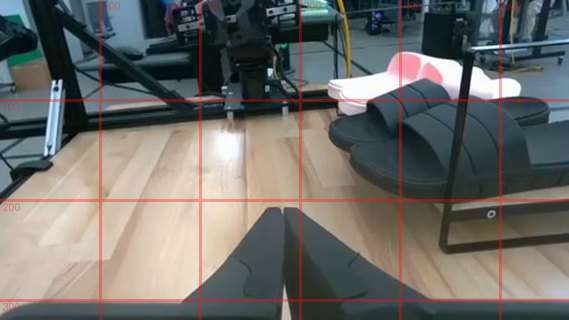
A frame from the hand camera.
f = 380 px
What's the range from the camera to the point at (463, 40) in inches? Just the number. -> 184.1
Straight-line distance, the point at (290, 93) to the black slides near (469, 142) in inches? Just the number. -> 19.4
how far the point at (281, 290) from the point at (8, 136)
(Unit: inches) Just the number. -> 34.5
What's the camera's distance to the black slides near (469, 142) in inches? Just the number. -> 13.2
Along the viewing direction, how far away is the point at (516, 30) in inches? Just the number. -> 172.7
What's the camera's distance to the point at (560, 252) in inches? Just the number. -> 13.6
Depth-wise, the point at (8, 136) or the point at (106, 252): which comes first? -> point at (106, 252)
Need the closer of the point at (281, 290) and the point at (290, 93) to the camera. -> point at (281, 290)
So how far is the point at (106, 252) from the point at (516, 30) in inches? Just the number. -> 201.2
